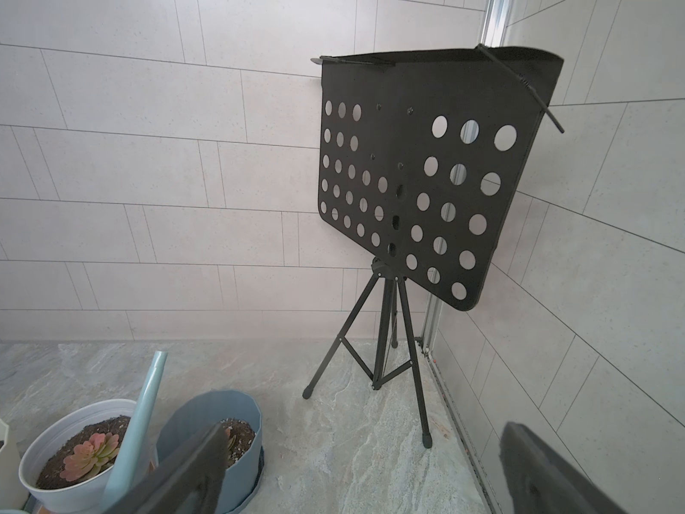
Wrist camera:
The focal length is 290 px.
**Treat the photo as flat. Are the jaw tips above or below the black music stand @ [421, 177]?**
below

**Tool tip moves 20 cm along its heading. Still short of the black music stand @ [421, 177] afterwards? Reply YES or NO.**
YES

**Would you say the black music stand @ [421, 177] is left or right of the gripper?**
right

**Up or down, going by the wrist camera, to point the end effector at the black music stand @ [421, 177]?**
up

